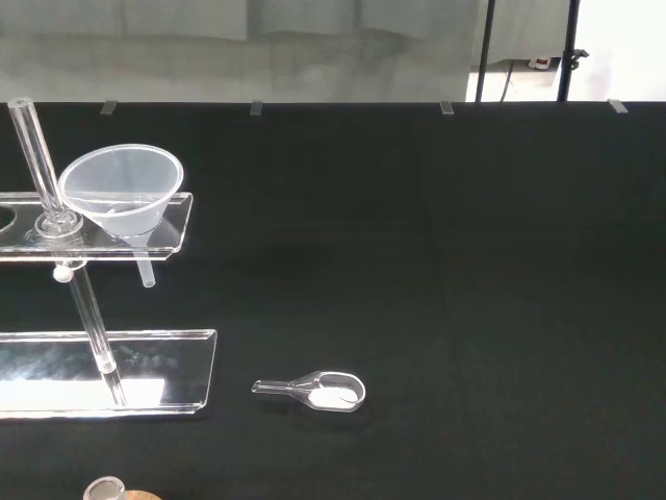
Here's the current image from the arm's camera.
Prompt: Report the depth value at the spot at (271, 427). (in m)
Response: 0.579 meters

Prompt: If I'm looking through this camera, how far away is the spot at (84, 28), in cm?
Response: 130.5 centimeters

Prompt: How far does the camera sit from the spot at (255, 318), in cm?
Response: 68.2 centimeters

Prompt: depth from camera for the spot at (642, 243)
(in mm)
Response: 791 millimeters

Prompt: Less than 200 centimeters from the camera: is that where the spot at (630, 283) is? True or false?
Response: True

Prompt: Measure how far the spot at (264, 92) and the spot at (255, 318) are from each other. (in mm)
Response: 875 millimeters

